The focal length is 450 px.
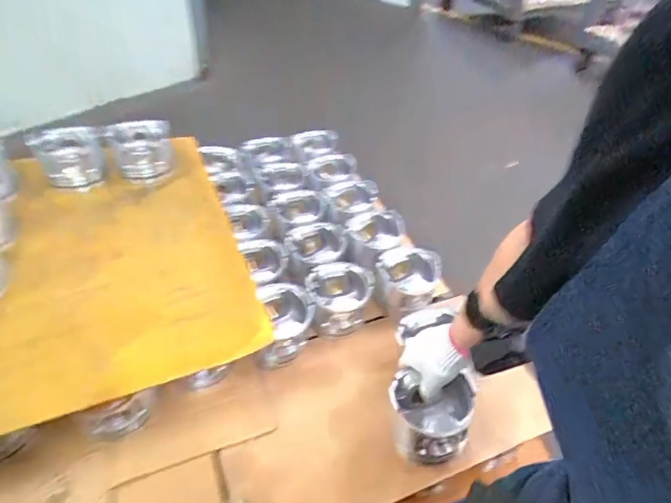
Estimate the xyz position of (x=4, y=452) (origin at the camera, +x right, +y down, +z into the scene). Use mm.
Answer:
(-440, 267, 598)

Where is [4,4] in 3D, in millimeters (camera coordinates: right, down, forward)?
(-674, -503, 915)

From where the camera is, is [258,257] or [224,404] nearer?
[224,404]

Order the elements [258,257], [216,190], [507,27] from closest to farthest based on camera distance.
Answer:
[258,257] → [216,190] → [507,27]

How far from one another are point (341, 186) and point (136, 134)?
17.10 inches

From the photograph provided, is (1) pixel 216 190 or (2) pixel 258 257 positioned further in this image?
(1) pixel 216 190

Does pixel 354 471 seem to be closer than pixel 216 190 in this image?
Yes

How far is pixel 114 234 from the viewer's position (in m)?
0.795

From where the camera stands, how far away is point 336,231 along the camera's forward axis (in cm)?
90.5

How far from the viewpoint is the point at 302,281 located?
0.806 metres

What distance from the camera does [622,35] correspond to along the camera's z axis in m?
2.181

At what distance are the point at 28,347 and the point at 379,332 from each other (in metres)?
0.542

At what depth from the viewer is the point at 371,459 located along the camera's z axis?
664mm

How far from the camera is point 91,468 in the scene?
1.992 feet

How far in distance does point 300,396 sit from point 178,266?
298mm

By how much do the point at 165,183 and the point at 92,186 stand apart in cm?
13.2

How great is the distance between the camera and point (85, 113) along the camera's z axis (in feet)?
4.773

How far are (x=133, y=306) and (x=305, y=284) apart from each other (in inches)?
11.10

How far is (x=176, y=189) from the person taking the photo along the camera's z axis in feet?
3.003

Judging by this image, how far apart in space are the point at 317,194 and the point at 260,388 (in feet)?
1.447

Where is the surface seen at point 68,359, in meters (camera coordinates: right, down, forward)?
(-0.369, 0.150, 0.622)

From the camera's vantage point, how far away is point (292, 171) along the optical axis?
1.047 meters

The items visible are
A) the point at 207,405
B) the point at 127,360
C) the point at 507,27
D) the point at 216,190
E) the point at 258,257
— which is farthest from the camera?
the point at 507,27
